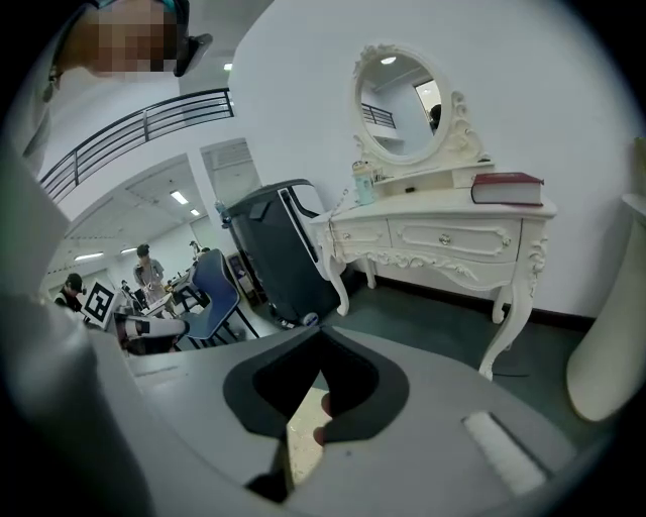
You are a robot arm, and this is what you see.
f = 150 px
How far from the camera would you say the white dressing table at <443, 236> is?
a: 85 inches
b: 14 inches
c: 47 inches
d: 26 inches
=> b
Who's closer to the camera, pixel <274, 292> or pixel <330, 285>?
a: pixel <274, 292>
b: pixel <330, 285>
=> a
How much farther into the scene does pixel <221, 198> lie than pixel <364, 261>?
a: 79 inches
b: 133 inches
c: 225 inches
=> b
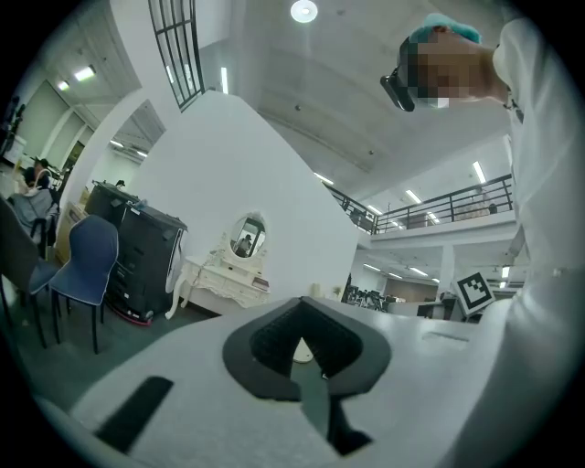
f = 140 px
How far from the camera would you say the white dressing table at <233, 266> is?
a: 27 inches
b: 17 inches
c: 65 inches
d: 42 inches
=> c
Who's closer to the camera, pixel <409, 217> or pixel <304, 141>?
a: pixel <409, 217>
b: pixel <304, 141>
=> a
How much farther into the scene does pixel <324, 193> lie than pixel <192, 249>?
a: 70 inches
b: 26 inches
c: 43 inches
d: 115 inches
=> b
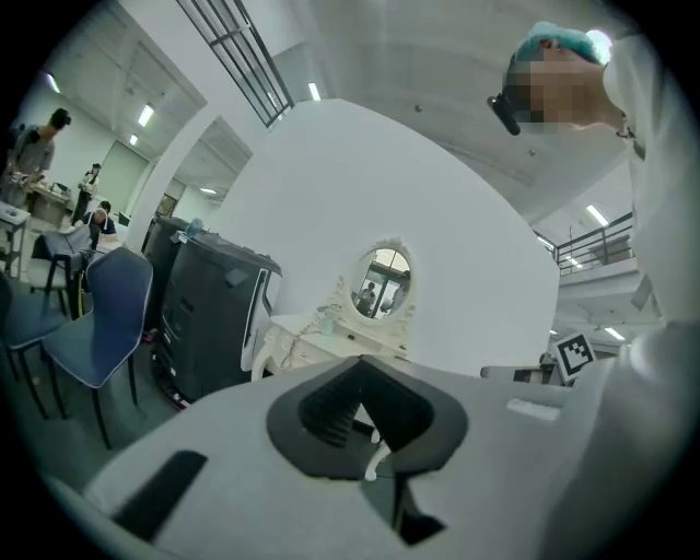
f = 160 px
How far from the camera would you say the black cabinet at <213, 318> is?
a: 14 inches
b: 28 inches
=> b
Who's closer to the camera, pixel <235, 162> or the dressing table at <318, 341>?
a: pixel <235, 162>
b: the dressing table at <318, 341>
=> b
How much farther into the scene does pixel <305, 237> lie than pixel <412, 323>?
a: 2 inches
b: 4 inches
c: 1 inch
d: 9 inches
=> d
